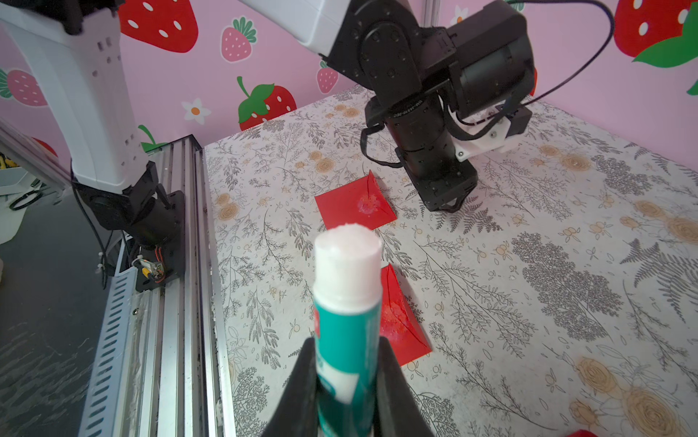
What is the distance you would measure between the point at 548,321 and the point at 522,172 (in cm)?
23.5

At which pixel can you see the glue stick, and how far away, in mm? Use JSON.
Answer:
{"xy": [347, 303], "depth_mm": 61}

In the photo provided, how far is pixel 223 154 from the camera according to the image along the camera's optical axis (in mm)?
585

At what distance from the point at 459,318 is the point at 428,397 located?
0.088 meters

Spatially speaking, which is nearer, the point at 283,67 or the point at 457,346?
the point at 457,346

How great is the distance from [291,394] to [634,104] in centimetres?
63.7

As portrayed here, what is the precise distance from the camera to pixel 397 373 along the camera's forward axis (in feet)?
0.245

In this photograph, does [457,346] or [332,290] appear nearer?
[332,290]

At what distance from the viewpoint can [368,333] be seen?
64 mm

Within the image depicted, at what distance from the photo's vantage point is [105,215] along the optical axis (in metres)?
0.355

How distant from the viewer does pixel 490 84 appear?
0.689ft

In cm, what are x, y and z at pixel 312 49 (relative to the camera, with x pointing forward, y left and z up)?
(20.0, 2.6, 12.6)

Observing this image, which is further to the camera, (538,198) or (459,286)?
(538,198)

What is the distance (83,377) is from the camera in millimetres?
318

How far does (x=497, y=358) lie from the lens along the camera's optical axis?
26.7 cm

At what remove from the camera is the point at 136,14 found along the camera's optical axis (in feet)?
1.574

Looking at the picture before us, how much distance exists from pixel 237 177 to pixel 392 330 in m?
0.420

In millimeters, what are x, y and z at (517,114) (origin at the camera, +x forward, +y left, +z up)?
(254, -179, 97)
